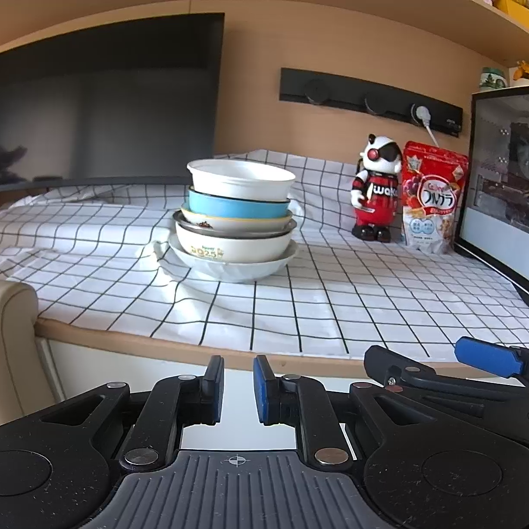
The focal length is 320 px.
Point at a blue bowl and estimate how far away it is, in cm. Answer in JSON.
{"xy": [237, 205], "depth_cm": 38.8}
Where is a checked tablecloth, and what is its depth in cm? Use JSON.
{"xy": [321, 302], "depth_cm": 40.4}
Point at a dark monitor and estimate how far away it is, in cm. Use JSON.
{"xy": [97, 120], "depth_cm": 62.9}
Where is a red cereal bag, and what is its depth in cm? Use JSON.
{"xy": [430, 202], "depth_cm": 63.2}
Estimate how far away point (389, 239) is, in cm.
70.2
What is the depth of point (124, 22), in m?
0.55
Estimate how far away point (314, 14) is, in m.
0.58
